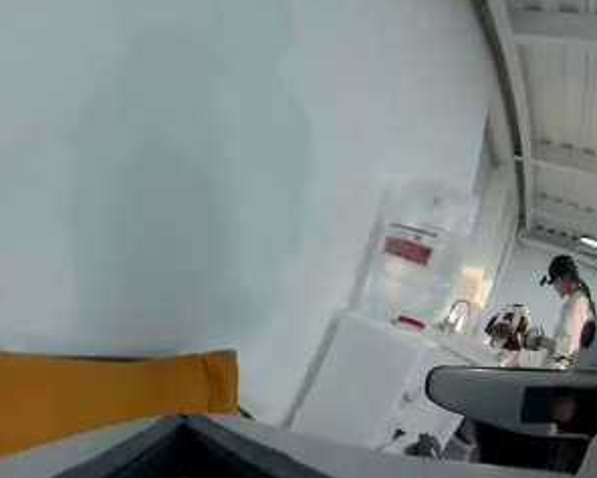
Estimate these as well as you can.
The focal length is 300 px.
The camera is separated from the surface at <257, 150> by 66.9 cm.
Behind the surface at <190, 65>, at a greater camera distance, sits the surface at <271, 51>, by 13.0 cm.
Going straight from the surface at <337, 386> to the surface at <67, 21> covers 115.5 cm.
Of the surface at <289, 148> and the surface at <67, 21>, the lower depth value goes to the surface at <67, 21>.
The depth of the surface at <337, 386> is 98.2 cm.
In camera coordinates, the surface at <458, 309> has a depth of 176.3 cm.
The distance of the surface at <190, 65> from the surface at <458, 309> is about 180.9 cm.
